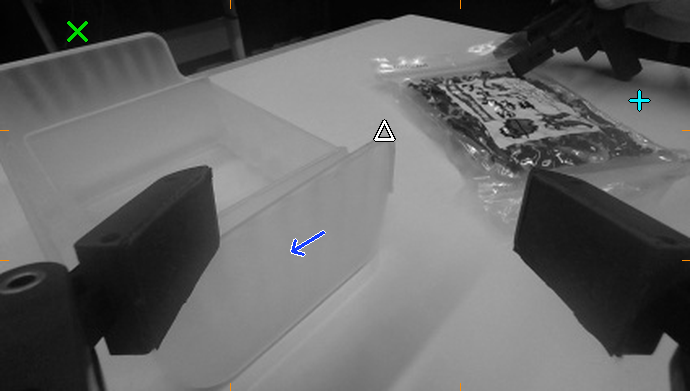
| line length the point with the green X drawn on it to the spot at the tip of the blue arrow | 191.8 cm |
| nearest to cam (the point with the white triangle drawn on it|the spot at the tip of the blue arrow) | The spot at the tip of the blue arrow |
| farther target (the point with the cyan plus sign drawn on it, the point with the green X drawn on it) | The point with the green X drawn on it |
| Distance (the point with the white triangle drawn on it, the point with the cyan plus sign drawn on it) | 28.2 cm |
